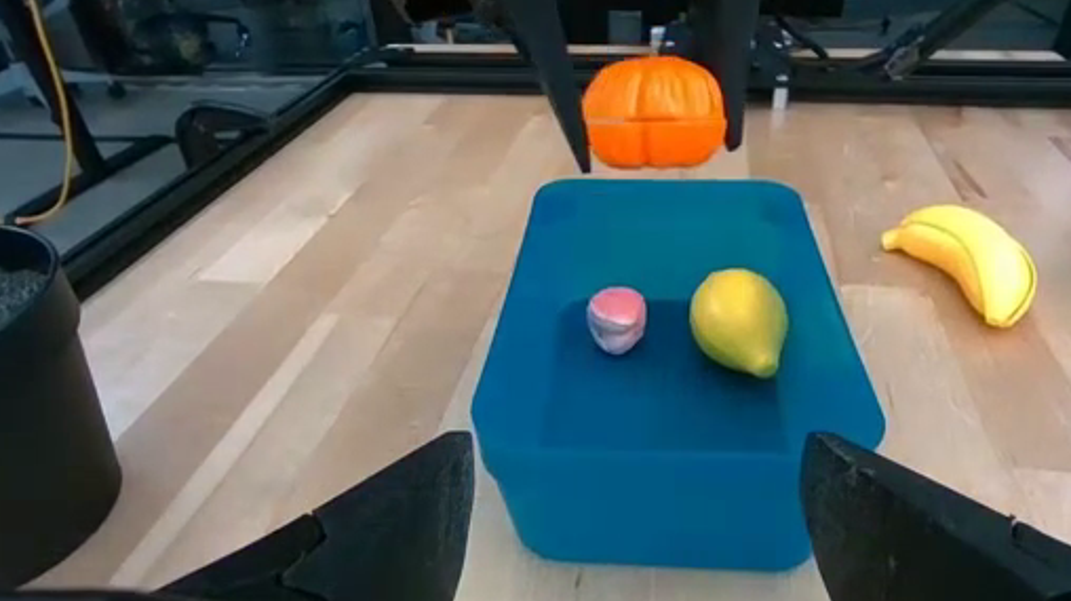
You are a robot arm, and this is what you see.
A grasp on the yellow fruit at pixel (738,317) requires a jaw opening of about 4.4 centimetres.
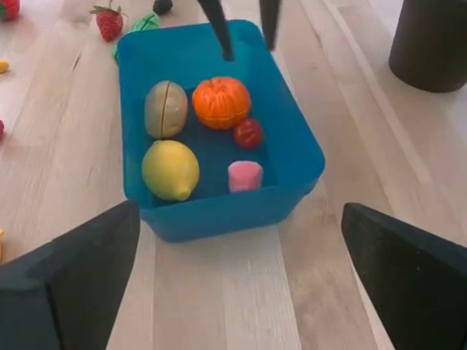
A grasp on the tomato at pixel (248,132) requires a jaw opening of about 2.4 centimetres.
